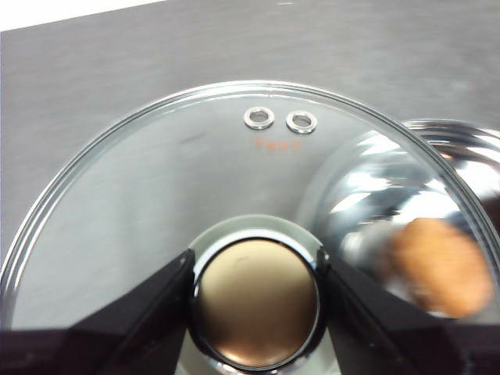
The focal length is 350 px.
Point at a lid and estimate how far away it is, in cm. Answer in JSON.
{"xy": [106, 244], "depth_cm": 40.1}
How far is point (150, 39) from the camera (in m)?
0.534
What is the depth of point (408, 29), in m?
0.550
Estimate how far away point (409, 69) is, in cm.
51.5
